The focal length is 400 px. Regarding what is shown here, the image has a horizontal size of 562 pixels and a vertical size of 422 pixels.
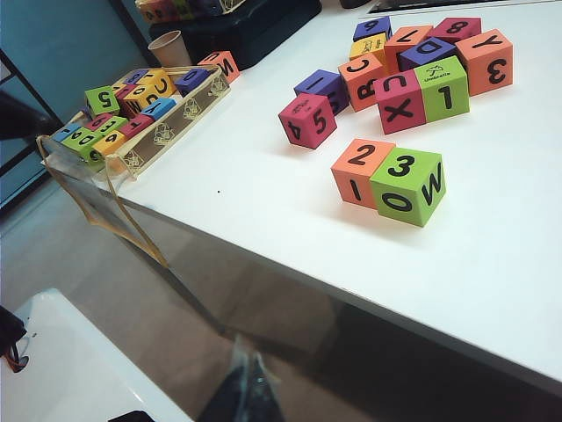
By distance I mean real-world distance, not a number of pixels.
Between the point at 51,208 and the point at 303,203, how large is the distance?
91.02 inches

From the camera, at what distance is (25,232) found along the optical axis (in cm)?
223.8

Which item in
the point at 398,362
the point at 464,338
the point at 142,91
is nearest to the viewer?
the point at 464,338

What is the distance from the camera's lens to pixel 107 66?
2853 millimetres

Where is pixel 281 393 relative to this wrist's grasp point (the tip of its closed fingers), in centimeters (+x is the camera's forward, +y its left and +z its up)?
(100.1, 0.4, -46.5)

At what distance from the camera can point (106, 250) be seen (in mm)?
1822

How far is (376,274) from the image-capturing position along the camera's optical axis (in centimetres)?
36.7

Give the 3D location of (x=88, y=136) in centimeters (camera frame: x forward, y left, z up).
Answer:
(73.1, 36.0, 13.3)

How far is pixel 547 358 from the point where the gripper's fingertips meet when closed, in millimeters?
264

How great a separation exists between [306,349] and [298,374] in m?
0.072

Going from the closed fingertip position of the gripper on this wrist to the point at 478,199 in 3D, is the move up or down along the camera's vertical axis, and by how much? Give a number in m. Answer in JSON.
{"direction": "up", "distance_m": 0.047}

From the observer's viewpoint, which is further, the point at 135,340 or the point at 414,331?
the point at 135,340

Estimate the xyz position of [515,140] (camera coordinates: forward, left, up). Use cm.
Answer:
(42.0, -23.9, 7.3)

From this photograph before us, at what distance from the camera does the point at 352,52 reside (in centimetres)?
58.6

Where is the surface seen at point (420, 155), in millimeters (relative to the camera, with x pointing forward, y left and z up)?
(382, -128, 52)

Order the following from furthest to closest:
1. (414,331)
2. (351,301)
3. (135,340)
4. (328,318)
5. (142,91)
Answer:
(135,340) → (328,318) → (142,91) → (351,301) → (414,331)

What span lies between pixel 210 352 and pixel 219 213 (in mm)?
866

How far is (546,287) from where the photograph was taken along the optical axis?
304 mm

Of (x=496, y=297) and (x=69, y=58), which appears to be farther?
(x=69, y=58)

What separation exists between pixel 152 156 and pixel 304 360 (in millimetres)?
743

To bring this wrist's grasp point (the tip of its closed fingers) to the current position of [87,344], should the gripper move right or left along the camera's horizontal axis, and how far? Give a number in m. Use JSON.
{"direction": "left", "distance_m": 0.209}

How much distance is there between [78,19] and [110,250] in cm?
175.2

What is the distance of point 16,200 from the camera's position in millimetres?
2443

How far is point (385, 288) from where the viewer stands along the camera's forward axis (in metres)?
0.353

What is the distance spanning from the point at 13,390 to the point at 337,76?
0.541 metres

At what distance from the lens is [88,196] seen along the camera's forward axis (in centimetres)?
78.6

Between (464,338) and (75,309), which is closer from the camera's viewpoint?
(464,338)
